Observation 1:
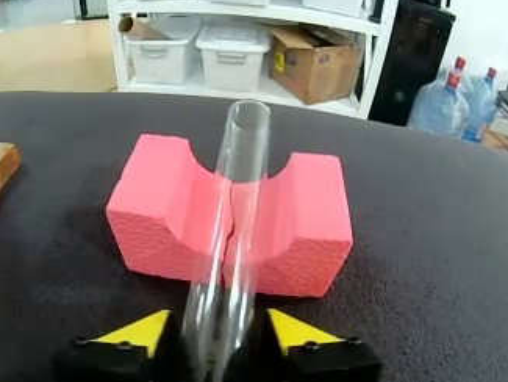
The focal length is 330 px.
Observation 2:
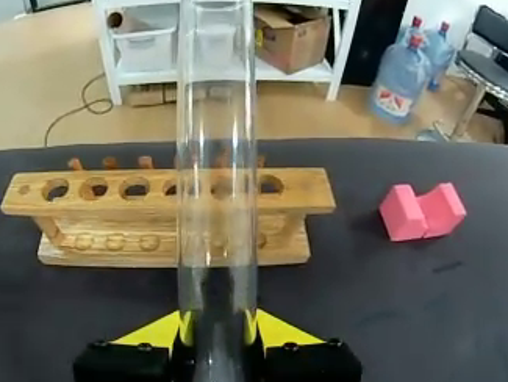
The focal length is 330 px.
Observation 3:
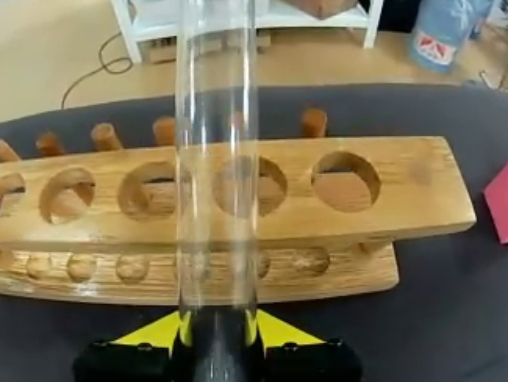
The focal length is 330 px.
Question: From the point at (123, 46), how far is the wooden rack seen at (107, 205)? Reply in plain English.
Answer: I get 68.7 inches.

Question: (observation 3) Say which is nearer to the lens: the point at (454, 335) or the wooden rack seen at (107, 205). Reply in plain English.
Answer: It's the wooden rack seen at (107, 205).

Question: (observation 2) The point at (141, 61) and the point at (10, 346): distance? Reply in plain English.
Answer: 58.3 inches

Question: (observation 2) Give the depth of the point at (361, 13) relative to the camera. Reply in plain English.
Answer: Looks like 58.1 inches.

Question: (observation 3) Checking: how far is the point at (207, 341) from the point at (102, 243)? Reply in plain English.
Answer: Somewhere around 1.7 inches.

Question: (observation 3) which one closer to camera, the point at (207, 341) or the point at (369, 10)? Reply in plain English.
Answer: The point at (207, 341) sits closer.

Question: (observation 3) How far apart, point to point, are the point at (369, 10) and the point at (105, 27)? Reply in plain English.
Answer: They're about 58.5 inches apart.

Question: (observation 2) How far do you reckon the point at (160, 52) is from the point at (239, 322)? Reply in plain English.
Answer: Approximately 60.6 inches.

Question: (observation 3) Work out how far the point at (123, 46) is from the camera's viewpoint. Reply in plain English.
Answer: It's about 60.2 inches away.

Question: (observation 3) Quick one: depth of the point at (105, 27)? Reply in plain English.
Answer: It's 64.9 inches away.

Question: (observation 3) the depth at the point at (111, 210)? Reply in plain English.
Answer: Looks like 3.7 inches.

